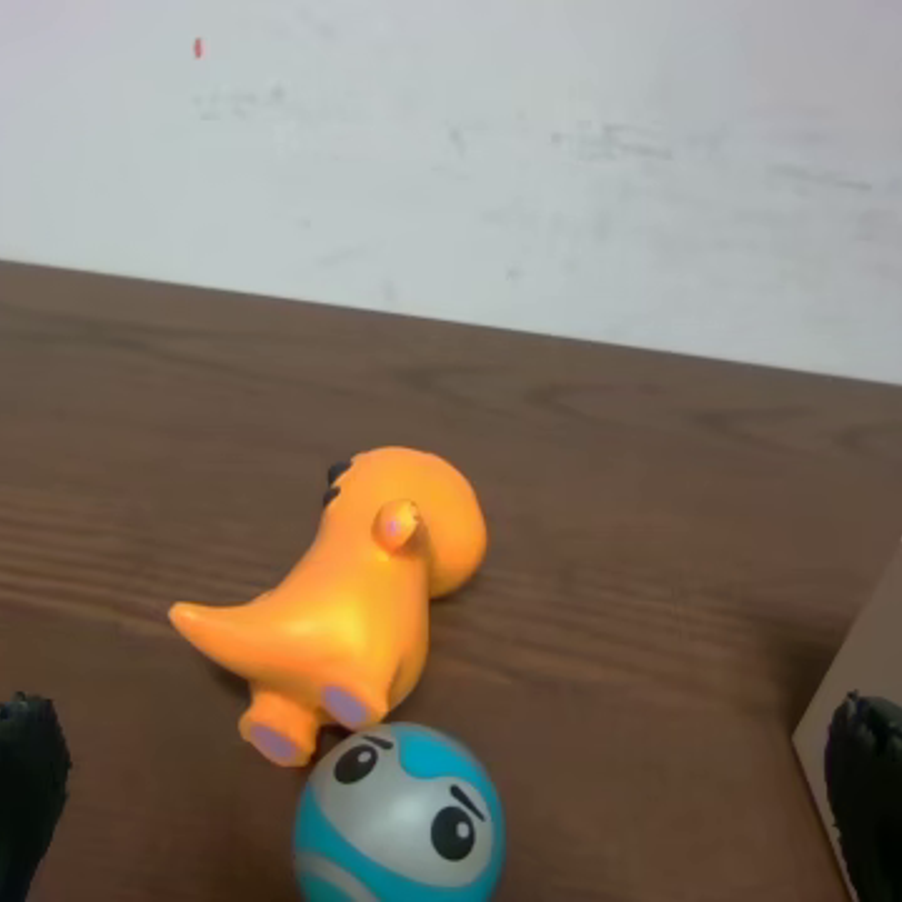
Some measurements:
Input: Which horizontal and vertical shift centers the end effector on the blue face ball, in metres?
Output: 0.009 meters left and 0.101 meters down
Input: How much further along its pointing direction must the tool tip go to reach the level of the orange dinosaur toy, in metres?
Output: Around 0.133 meters
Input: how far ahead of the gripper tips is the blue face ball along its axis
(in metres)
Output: Around 0.074 meters
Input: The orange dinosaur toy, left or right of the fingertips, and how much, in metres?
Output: 0.036 meters left
